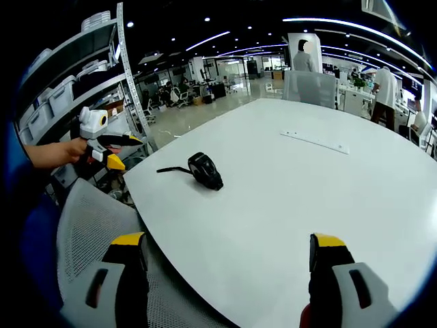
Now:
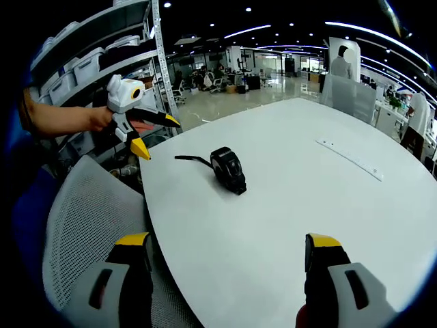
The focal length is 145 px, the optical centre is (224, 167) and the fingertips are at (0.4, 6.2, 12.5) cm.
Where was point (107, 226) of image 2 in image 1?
[111, 236]
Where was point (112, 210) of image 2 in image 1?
[112, 225]
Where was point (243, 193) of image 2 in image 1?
[221, 188]
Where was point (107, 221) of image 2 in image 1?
[110, 233]
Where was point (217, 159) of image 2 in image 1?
[194, 163]
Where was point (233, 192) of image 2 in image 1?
[213, 189]
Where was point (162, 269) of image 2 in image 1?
[167, 269]
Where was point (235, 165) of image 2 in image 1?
[210, 165]
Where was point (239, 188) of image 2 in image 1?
[217, 185]
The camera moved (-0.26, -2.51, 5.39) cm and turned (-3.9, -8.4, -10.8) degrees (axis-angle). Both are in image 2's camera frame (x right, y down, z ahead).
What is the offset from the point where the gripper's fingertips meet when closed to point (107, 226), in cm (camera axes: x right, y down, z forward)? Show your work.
In image 1: (111, 236)
Lens distortion: too large to triangulate
Depth ≈ 18.0 cm
Right of the camera ≈ -20.9 cm
Down from the camera ≈ 10.5 cm
Offset = (right, down, depth) − fingertips = (-20.9, 10.5, 18.0) − (0.4, 6.2, 12.5) = (-21.3, 4.3, 5.5) cm
Between the fingers? no
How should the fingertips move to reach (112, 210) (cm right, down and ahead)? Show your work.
In image 1: (112, 225)
Lens distortion: too large to triangulate
Depth ≈ 21.9 cm
Right of the camera ≈ -22.6 cm
Down from the camera ≈ 8.7 cm
Offset = (right, down, depth) − fingertips = (-22.6, 8.7, 21.9) − (0.4, 6.2, 12.5) = (-23.0, 2.5, 9.4) cm
Between the fingers? no
